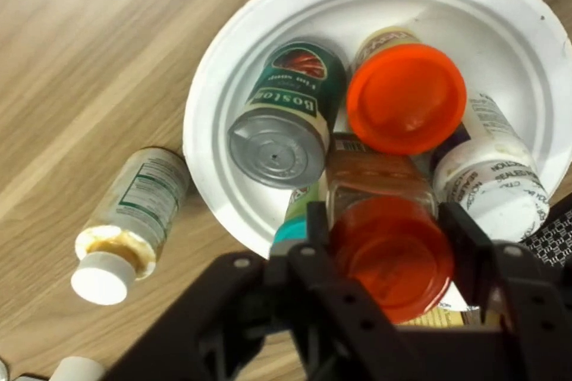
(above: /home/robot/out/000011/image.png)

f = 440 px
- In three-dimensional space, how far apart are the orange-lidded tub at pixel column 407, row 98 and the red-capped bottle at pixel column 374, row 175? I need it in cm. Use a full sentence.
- The Euclidean distance from the orange-lidded tub at pixel column 407, row 98 to the red-capped bottle at pixel column 374, row 175 measures 3.8 centimeters.
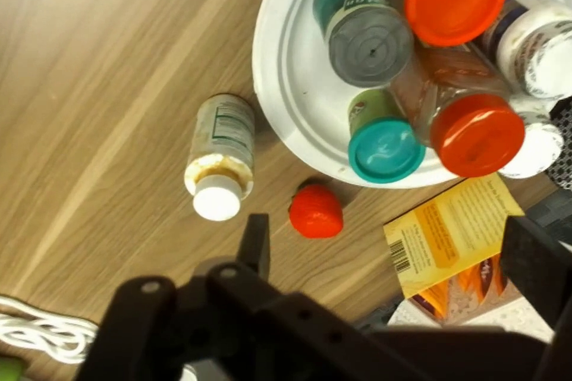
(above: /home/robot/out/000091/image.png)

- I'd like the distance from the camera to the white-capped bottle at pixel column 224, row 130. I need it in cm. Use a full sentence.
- The estimated depth of the white-capped bottle at pixel column 224, row 130 from the camera is 27.3 centimeters.
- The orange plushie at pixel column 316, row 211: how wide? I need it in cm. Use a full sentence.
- For the orange plushie at pixel column 316, row 211, the width is 4.2 centimeters.
